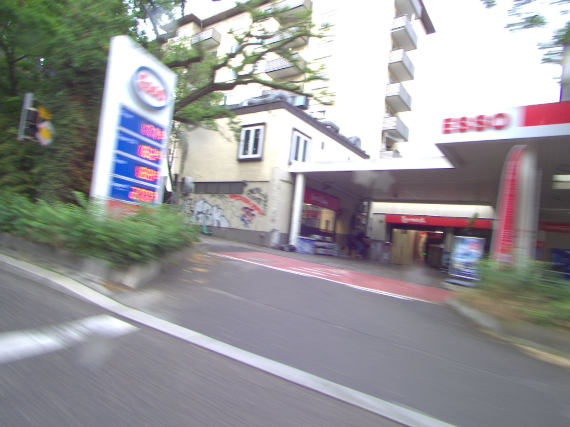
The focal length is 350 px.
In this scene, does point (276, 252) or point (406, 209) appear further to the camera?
point (406, 209)

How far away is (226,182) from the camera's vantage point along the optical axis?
67.6ft

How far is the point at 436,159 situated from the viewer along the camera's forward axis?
48.1 feet

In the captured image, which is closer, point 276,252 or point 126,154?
point 126,154

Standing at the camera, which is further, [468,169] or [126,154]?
[468,169]

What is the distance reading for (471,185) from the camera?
18.0 meters

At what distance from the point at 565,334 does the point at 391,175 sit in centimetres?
1335

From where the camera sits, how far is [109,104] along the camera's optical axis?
7.76 m

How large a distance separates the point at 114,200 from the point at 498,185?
56.3 ft

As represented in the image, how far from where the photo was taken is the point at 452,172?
15741 millimetres

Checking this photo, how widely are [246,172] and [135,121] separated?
11.5 m

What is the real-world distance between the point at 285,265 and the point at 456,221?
17469 millimetres

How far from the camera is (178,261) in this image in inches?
351

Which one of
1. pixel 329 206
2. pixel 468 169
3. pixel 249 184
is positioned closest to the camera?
pixel 468 169

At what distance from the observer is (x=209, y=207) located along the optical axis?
21.3 m

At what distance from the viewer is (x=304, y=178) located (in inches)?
753

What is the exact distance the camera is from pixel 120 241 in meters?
6.31

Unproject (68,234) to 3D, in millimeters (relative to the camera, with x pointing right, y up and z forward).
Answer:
(-3911, -377, 6554)

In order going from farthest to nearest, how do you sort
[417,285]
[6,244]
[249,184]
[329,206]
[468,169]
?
[329,206] > [249,184] > [468,169] > [417,285] > [6,244]

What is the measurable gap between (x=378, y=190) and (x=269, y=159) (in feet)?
26.6

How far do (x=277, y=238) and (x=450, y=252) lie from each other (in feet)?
43.5

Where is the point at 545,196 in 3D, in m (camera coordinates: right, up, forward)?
(13.79, 0.87, 17.97)

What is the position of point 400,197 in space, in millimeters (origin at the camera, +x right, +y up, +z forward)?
(7974, 1077, 23812)
